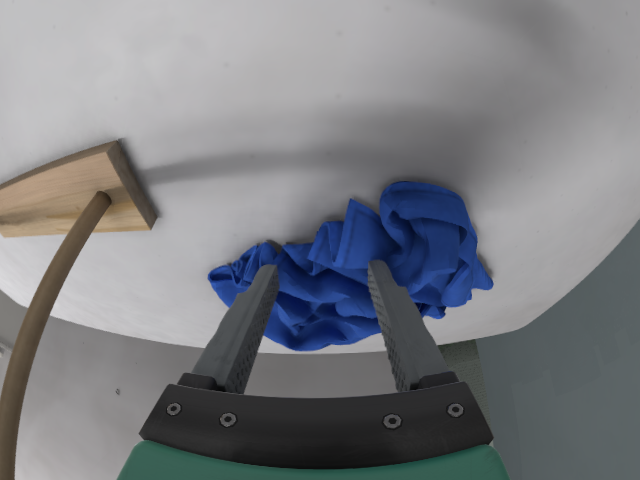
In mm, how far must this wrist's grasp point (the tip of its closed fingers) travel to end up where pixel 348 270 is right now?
21

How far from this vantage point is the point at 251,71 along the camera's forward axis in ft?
0.329

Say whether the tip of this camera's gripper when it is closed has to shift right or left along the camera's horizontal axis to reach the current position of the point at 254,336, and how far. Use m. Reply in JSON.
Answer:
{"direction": "left", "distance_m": 0.030}

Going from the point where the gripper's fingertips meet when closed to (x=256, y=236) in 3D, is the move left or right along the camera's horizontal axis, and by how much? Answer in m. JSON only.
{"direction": "left", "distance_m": 0.049}

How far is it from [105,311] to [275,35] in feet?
1.608

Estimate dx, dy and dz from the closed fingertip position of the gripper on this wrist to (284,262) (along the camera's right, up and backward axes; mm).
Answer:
(-28, 6, -26)

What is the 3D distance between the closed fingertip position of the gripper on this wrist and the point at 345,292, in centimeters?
2.1

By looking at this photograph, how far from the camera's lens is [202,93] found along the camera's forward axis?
0.106 meters

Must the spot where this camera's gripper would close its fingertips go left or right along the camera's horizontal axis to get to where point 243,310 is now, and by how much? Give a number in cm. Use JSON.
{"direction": "left", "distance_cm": 3.6}

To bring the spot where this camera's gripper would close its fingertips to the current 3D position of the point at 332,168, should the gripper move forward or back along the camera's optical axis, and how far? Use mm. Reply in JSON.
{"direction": "back", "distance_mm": 21}

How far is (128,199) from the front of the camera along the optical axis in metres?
0.139

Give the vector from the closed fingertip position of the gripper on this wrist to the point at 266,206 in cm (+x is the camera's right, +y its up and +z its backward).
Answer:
(-3.7, 4.4, -0.1)

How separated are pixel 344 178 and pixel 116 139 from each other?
0.473 ft

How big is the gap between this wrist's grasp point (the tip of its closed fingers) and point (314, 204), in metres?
0.045

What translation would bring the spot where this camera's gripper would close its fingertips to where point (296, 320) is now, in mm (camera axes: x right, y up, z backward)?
(-23, -51, -64)

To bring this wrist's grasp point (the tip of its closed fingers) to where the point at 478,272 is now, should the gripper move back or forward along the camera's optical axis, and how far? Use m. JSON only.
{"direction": "forward", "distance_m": 0.045}

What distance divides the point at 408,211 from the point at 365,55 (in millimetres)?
88

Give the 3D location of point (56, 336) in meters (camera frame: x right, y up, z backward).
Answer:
(-1.250, -0.458, -0.734)

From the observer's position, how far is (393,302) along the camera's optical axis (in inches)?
4.42

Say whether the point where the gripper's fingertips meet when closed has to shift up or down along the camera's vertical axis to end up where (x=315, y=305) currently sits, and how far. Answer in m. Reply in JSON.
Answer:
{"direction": "down", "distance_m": 0.040}
